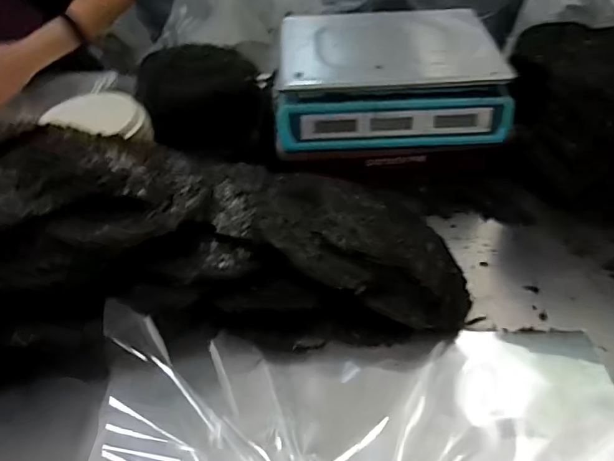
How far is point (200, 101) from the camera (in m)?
0.81
